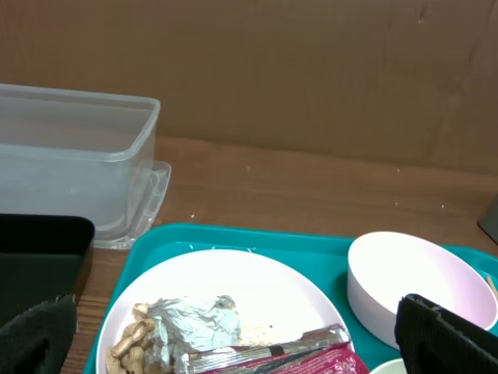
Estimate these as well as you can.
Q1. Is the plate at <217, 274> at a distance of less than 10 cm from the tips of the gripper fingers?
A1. Nope

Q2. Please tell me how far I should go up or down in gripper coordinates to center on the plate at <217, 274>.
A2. Down: 14.3 cm

